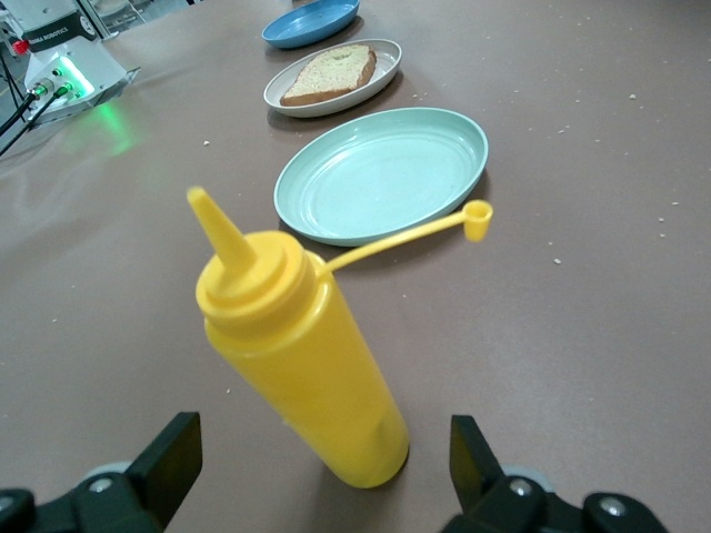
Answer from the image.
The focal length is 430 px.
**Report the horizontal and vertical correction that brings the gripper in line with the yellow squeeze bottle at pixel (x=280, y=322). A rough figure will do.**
The move is 1cm left and 5cm up.

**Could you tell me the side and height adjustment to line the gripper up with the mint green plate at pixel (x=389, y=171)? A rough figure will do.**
Approximately 4cm right and 12cm up.

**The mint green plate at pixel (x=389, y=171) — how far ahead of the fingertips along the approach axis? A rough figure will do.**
About 27cm along the axis.

